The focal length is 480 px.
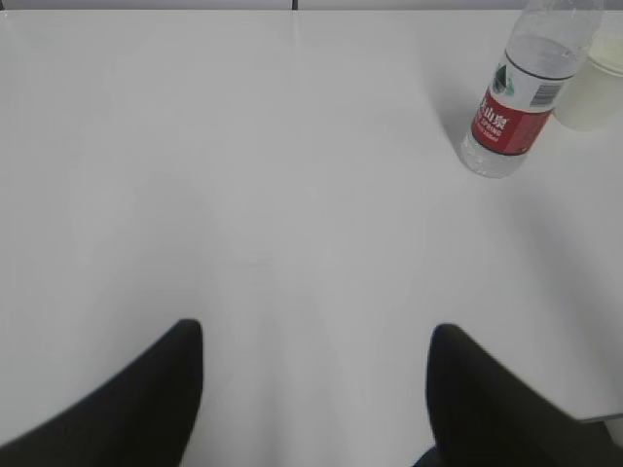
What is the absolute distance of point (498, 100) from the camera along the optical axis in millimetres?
425

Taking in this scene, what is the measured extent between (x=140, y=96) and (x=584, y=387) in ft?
1.606

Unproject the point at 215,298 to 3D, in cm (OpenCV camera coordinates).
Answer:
(-7.4, 6.2, 36.7)

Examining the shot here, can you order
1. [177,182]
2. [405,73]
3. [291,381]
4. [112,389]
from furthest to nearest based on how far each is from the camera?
[405,73] > [177,182] > [291,381] > [112,389]

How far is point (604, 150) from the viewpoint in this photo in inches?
21.36

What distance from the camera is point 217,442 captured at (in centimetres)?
30.2

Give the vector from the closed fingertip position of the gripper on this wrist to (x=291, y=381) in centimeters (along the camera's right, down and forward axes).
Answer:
(-1.6, 8.2, 21.1)

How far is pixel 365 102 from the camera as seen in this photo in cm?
55.9

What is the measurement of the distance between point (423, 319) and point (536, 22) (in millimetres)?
245

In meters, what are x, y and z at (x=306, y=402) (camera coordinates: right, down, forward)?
(-0.004, 0.124, 0.323)

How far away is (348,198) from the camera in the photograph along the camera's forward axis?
1.484 feet

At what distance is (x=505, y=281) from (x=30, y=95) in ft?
1.636

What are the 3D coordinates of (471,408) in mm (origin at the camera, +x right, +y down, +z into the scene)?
(31, 37, 93)

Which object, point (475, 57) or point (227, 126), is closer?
point (227, 126)

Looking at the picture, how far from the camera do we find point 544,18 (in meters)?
0.365

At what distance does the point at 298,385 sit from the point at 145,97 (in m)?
0.353

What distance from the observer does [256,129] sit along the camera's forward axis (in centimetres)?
50.4

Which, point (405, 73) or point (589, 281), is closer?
point (589, 281)

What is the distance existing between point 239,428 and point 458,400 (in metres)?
0.242

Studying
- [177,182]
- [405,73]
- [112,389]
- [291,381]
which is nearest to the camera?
[112,389]

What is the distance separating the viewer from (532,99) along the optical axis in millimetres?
401

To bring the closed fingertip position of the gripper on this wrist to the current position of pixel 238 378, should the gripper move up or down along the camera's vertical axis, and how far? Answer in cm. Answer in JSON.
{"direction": "down", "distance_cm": 7.9}

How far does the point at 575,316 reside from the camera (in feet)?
1.281

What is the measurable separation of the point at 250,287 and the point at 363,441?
0.138 meters

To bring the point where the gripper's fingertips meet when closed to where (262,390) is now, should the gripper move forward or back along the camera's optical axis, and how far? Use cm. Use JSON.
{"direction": "forward", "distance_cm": 20.5}

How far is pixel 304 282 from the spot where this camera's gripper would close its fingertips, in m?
0.265

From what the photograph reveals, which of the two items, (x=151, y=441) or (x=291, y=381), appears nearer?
(x=151, y=441)
